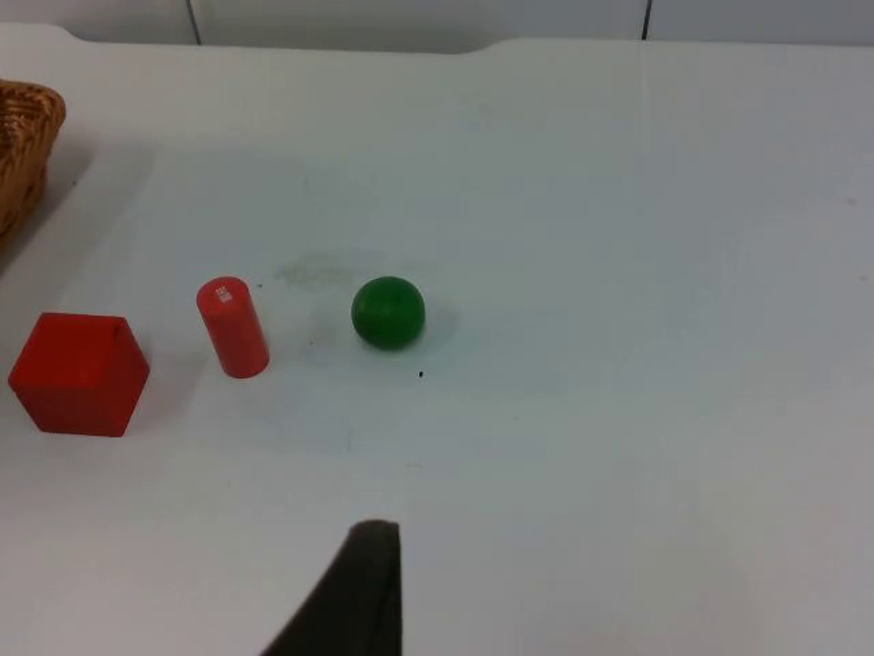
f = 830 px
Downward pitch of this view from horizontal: 48 deg
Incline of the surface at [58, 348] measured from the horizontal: 3 deg
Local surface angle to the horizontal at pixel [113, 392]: 90 deg
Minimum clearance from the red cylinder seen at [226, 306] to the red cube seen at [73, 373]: 42 mm
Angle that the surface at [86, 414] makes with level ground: 89 deg
